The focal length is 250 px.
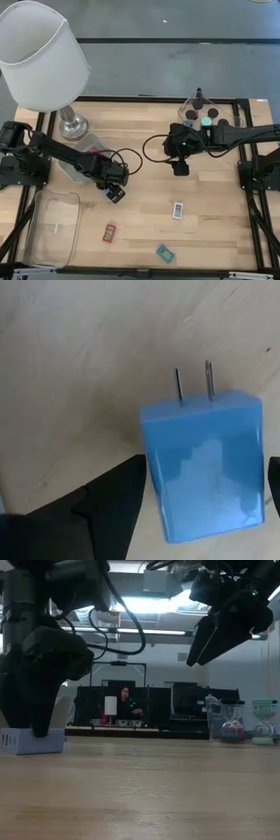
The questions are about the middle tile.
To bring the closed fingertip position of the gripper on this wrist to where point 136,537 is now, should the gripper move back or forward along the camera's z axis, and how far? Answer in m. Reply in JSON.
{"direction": "forward", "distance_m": 0.025}

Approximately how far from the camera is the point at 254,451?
0.09m

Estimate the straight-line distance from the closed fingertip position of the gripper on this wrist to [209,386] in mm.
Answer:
35

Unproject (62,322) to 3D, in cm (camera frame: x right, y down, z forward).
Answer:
(-2.9, -3.7, 10.3)

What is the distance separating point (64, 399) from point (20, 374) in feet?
0.06

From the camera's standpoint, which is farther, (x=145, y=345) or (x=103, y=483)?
(x=145, y=345)

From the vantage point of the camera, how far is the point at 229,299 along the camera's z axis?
99mm

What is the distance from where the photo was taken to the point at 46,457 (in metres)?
0.12

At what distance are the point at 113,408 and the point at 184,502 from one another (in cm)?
4.9

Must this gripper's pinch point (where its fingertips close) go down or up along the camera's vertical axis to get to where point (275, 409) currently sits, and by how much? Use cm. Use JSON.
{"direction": "up", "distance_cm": 2.5}

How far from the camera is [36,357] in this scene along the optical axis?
0.11 meters

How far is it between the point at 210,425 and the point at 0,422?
8.6 centimetres

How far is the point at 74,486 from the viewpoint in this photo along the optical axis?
0.12 metres

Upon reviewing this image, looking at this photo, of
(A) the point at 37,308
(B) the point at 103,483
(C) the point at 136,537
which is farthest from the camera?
(C) the point at 136,537

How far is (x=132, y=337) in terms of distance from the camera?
10.4 centimetres

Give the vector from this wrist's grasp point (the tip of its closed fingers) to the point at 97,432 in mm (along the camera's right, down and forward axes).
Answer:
(-47, -14, 9)

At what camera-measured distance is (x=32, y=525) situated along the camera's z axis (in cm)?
4.3

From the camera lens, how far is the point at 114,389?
0.360ft

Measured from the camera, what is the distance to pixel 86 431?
0.12m

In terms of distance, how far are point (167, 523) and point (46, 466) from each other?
6.0cm

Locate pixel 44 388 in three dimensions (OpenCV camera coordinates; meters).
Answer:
(-0.038, -0.013, 0.110)

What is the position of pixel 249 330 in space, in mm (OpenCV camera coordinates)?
(47, -39, 102)

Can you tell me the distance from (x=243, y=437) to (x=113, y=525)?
0.05 meters

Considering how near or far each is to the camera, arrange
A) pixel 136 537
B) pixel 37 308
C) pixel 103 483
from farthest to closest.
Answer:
pixel 136 537 > pixel 37 308 > pixel 103 483

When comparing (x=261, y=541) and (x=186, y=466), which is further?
(x=261, y=541)

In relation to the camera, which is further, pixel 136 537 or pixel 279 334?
pixel 136 537

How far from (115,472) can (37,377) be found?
52 mm
